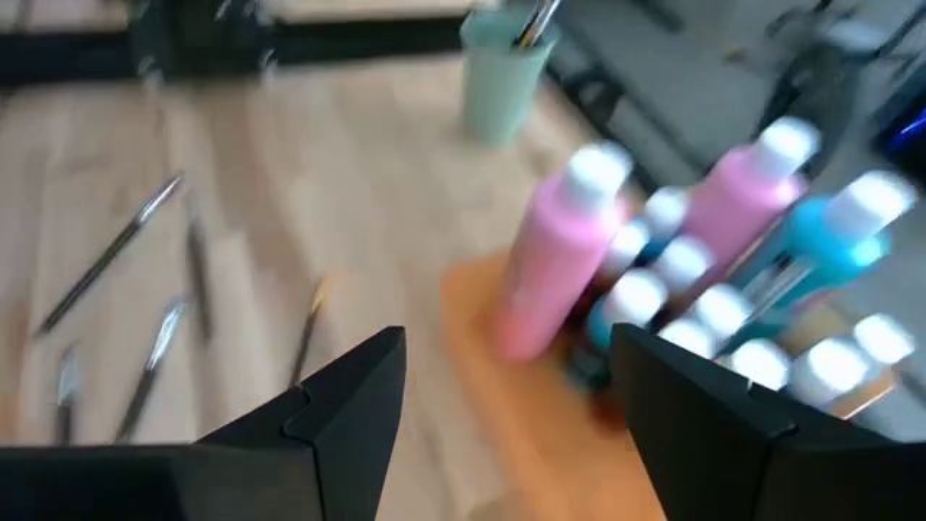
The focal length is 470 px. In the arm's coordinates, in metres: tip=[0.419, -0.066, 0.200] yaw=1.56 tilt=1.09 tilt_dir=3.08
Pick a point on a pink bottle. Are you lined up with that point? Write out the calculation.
Pink bottle: pixel (557, 275)
Going straight down, the gripper lands: below the image
Offset right in the image: about 0.044 m
Offset up in the image: about 0.101 m
Image right, in the arm's axes = (cos(yaw), sin(yaw)) = (cos(1.56), sin(1.56)) = (0.011, 1.000)
Image up, in the arm's axes = (-sin(yaw), cos(yaw)) = (-1.000, 0.011)
Move = offset right * image right + offset up * image up = 0.044 * (0.011, 1.000) + 0.101 * (-1.000, 0.011) = (-0.101, 0.045) m
New position = tip + move = (0.419, -0.066) + (-0.101, 0.045) = (0.318, -0.021) m
Length of the move = sqrt((-0.101)^2 + 0.045^2) = 0.111 m
Lined up (within 0.02 m)? 0.111 >= 0.02, so no
